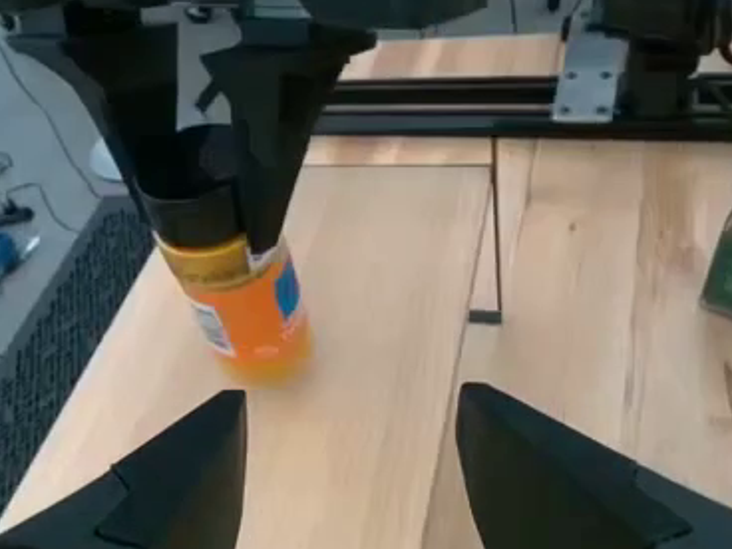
What's the z-distance of the black lid located at column 191, row 215 from the camera in centimetres? Tell me briefly. Roughly 21 centimetres from the viewpoint.
In terms of distance from the camera, by what margin does the point at column 8, row 462 exceed the point at column 168, row 442 in centimetres? Tell me briefly. I'd say 57 centimetres.
How far away from the viewer does the point at column 659, row 26 sit in centimetres? Tell me briefly. It's about 52 centimetres away.
Pick the farther one: the point at column 412, row 66 or the point at column 150, row 353. Tell me briefly. the point at column 412, row 66
camera to the point at column 542, row 24 distance pls
Give it in centimetres. Tell me briefly. Looks like 212 centimetres.
